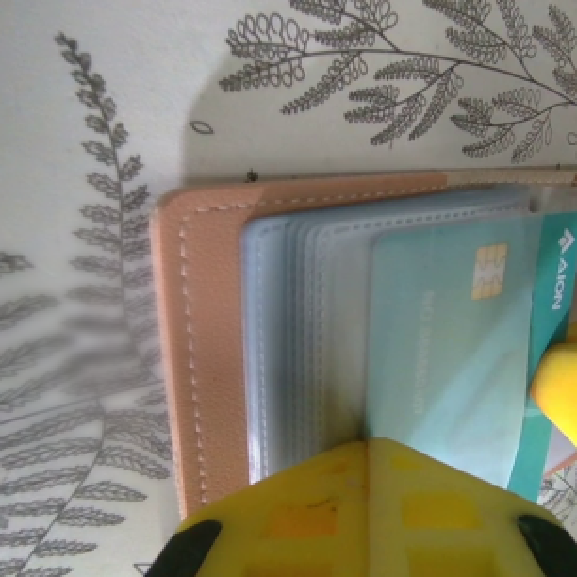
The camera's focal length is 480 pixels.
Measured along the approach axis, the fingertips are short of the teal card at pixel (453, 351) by 0.5 inches.
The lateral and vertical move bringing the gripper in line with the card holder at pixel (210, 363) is 1.0 inches to the left and 1.2 inches up.
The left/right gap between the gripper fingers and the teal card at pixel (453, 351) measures 0.7 inches to the right.
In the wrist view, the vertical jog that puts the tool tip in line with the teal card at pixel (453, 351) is 0.7 inches up.
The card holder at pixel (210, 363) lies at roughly 2.9 inches from the camera.
